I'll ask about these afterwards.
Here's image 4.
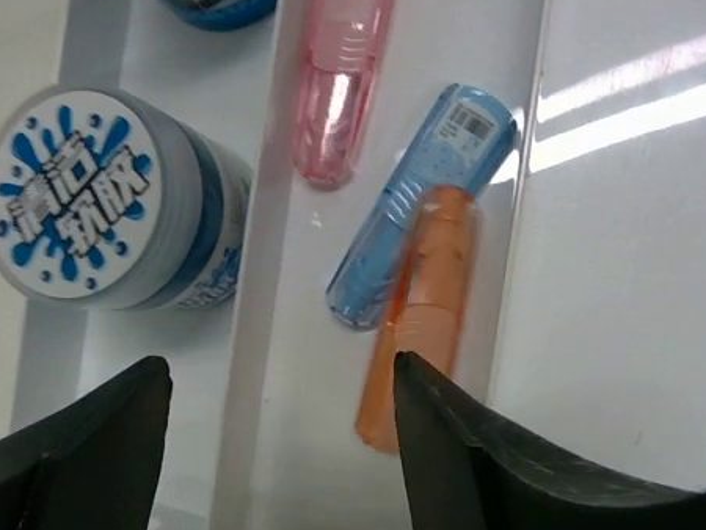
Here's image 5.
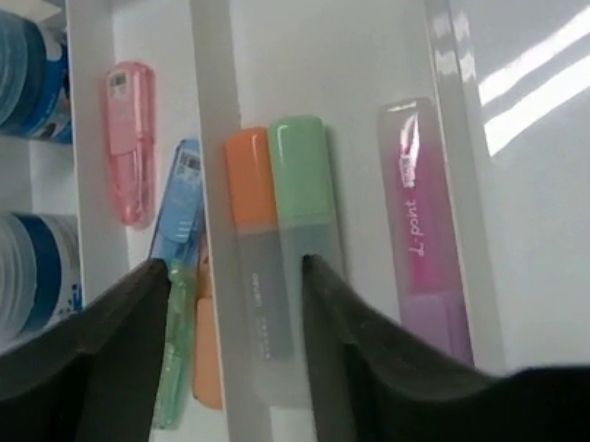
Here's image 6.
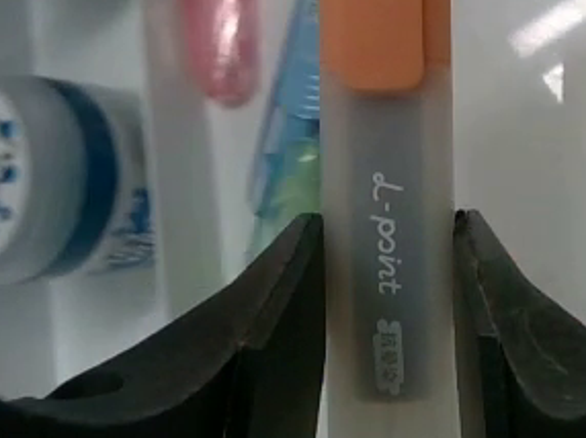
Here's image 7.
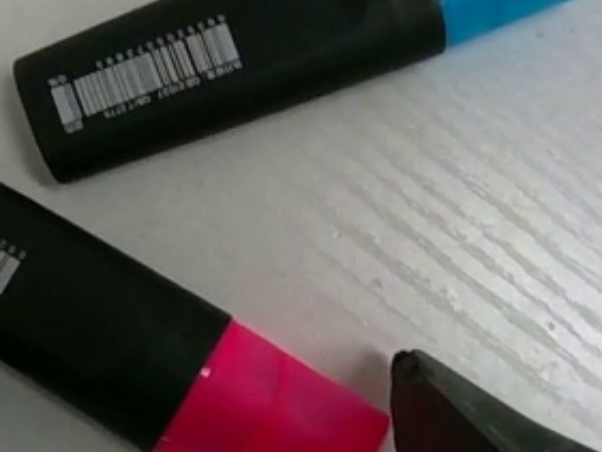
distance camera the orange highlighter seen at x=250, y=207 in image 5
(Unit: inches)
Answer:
9.7 inches
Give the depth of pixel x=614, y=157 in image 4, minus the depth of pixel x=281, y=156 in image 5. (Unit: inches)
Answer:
-1.6 inches
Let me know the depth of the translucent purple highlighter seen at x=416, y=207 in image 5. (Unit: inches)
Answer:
8.7 inches
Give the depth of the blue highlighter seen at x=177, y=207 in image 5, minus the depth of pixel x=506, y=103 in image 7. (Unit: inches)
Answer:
4.3 inches
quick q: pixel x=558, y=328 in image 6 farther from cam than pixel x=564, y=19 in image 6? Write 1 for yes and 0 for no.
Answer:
0
